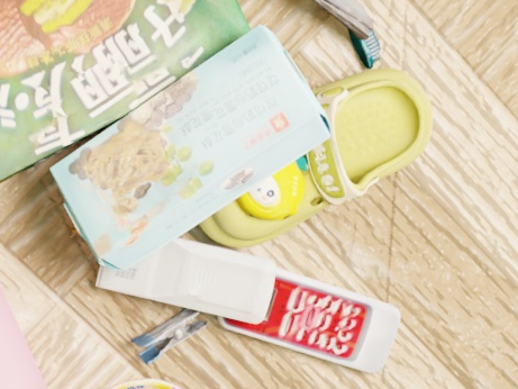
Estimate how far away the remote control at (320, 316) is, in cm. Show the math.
Opposite edges: (220, 319), (381, 368)
True span across the line of sight ≈ 12.6 cm
Span in the image = √((381 - 220)² + (368 - 319)²) = 168 px
Focal length ≈ 1030 px
Distance from the camera = focal length · true span / span in the image = 1030 · 12.6 / 168 = 77.2 cm
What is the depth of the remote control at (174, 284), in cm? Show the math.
Opposite edges: (99, 266), (270, 307)
True span across the line of sight ≈ 12.6 cm
Span in the image = √((270 - 99)² + (307 - 266)²) = 176 px
Distance from the camera = focal length · true span / span in the image = 1030 · 12.6 / 176 = 73.7 cm
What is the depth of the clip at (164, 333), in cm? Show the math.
Opposite edges: (138, 354), (202, 317)
True span across the line of sight ≈ 5.4 cm
Span in the image = √((202 - 138)² + (354 - 317)²) = 74 px
Distance from the camera = focal length · true span / span in the image = 1030 · 5.4 / 74 = 75.2 cm
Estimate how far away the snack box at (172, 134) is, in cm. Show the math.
Opposite edges: (75, 228), (303, 76)
True span across the line of sight ≈ 18.1 cm
Span in the image = √((303 - 75)² + (228 - 76)²) = 274 px
Distance from the camera = focal length · true span / span in the image = 1030 · 18.1 / 274 = 68.0 cm
